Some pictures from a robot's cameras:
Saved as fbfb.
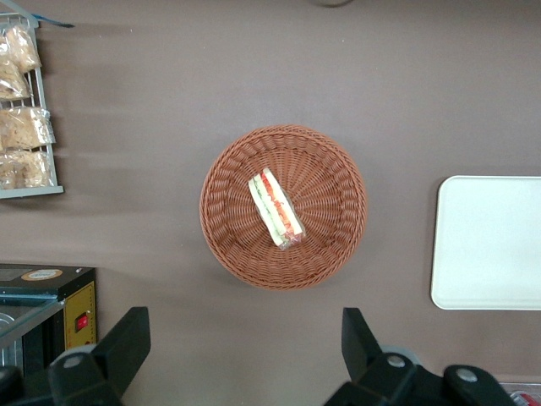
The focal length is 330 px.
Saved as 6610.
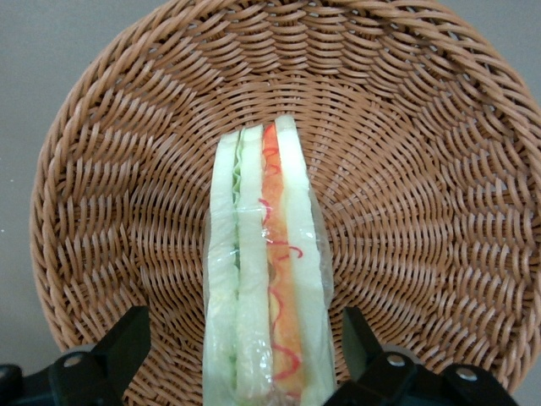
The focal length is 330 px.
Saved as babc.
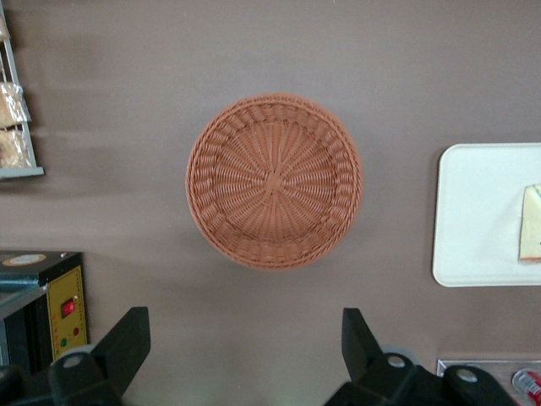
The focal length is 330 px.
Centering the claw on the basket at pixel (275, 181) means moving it 2 cm right and 3 cm up.
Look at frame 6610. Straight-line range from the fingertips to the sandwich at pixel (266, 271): 4 cm.
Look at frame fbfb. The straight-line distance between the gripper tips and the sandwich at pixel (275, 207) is 37 cm.
